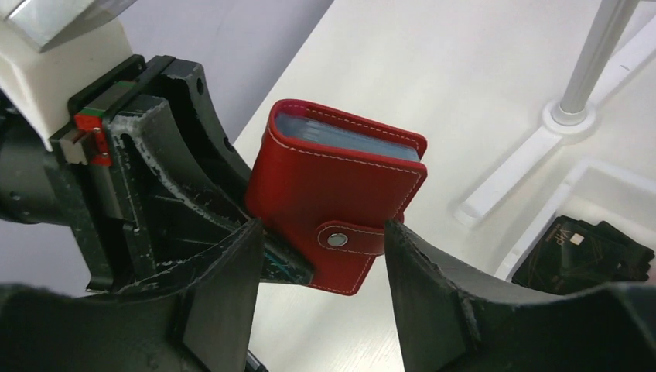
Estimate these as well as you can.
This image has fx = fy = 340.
Question: Work out how far pixel (18, 251) is from the camera's viewpoint. [centimetres]
Answer: 51.6cm

Question: Distance from pixel (185, 46) to pixel (278, 28)? [centimetres]
Answer: 20.8cm

Question: Find the distance between pixel (427, 181) and pixel (18, 251). [centimetres]
Answer: 63.4cm

Question: Pixel (551, 281) closer than 20cm to the lens? True or false?
Answer: False

Question: So which is further, pixel (278, 28) or pixel (427, 181)?
Answer: Pixel (278, 28)

